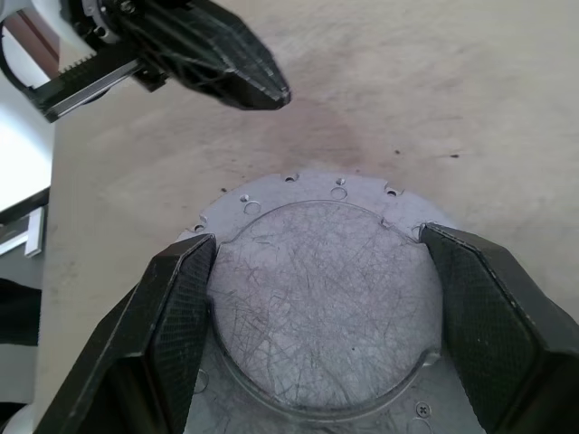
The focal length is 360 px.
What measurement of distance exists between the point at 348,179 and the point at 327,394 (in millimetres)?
65

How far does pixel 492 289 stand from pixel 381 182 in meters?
0.055

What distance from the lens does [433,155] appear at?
0.601ft

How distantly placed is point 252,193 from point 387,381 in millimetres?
65

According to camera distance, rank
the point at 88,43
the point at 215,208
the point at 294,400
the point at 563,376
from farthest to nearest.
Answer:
1. the point at 88,43
2. the point at 215,208
3. the point at 294,400
4. the point at 563,376

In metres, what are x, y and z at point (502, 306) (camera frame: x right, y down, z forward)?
(0.039, 0.016, 0.063)

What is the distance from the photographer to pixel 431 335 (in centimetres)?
8.2

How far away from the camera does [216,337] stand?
0.282 ft

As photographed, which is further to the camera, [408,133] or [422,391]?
[408,133]

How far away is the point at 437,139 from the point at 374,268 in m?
0.125

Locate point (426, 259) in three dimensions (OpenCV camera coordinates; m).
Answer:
(0.037, 0.011, 0.093)

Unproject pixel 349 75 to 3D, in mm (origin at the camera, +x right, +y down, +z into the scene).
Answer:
(43, -95, 238)

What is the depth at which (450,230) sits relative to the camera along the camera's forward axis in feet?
0.310

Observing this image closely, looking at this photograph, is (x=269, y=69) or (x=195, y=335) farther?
(x=269, y=69)

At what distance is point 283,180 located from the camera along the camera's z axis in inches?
4.65

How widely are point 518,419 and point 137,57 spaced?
177mm

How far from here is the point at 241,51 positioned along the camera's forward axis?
125 mm

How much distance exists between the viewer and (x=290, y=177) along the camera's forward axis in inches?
4.69

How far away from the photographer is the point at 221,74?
0.125 m

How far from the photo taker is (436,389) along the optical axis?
77 millimetres

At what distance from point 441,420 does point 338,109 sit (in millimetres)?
183

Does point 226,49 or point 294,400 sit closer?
point 294,400

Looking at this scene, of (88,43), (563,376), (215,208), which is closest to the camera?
(563,376)
